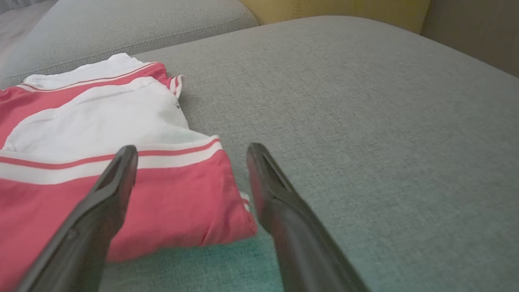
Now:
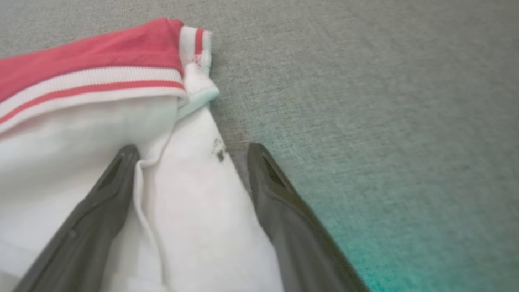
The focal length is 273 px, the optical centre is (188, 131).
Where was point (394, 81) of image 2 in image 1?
[257, 100]
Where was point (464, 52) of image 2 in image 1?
[296, 85]
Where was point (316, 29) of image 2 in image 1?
[225, 81]
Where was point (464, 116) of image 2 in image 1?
[286, 111]
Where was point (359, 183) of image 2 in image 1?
[231, 139]
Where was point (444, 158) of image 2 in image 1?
[271, 127]
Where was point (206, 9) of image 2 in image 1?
[170, 76]
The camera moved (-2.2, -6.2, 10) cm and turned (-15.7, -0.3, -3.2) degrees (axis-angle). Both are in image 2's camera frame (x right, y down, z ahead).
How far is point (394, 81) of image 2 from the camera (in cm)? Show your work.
Match in image 1: (257, 100)
Lens distortion: small
With the camera's turn undone = (257, 100) rotated by (15.7, 0.3, 3.2) degrees = (267, 24)
Parallax in x = 267 - 394 = -127 px
Pixels from centre = 267 - 188 = 79 px
Depth = (focal length * move right - pixels from centre * move ahead) / parallax = (273 * (-2.2) - 79 * 10) / (-127) = (-600.6 - 790) / (-127) = -1390.6 / (-127) = 10.9 cm
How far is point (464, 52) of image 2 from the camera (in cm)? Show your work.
Match in image 1: (296, 85)
Lens distortion: too large to triangulate
Depth by eye ≈ 11.3 cm
